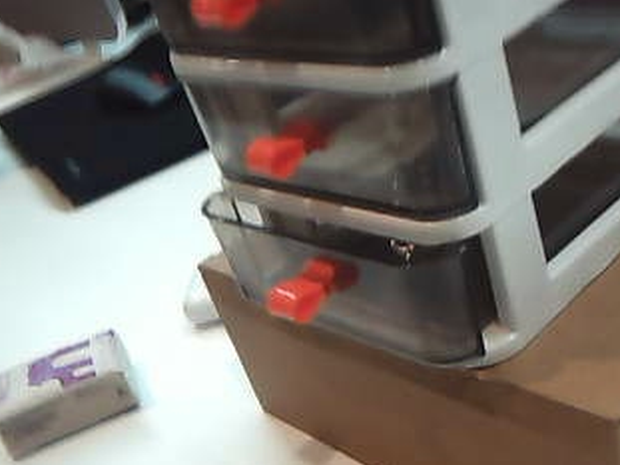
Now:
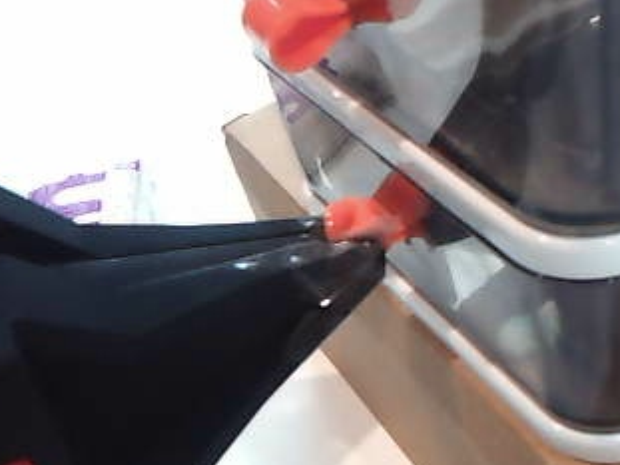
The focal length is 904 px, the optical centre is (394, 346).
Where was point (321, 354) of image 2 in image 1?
[284, 428]
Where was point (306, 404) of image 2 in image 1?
[281, 459]
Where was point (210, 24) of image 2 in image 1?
[131, 245]
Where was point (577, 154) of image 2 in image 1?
[437, 177]
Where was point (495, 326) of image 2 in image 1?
[412, 303]
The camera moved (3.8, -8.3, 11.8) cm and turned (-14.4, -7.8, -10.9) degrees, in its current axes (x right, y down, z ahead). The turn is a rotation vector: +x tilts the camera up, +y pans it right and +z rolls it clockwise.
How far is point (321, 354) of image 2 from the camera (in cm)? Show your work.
Match in image 1: (284, 428)
Lens distortion: small
Without the rotation = (284, 428) rotated by (14.4, 7.8, 10.9) degrees = (415, 190)
Disparity in y = 190 − 354 = -164 px
Pixels from centre = 190 − 346 = -156 px
Depth = (focal length × move down − pixels from centre × move ahead) / disparity = (904 × (-8.3) − (-156) × 11.8) / (-164) = (-7503.2 − (-1840.8)) / (-164) = -5662.4 / (-164) = 34.5 cm
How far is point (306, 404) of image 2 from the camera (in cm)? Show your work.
Match in image 1: (281, 459)
Lens distortion: small
Without the rotation = (281, 459) rotated by (14.4, 7.8, 10.9) degrees = (407, 220)
Disparity in y = 220 − 404 = -184 px
Pixels from centre = 220 − 346 = -126 px
Depth = (focal length × move down − pixels from centre × move ahead) / disparity = (904 × (-8.3) − (-126) × 11.8) / (-184) = (-7503.2 − (-1486.8)) / (-184) = -6016.4 / (-184) = 32.7 cm
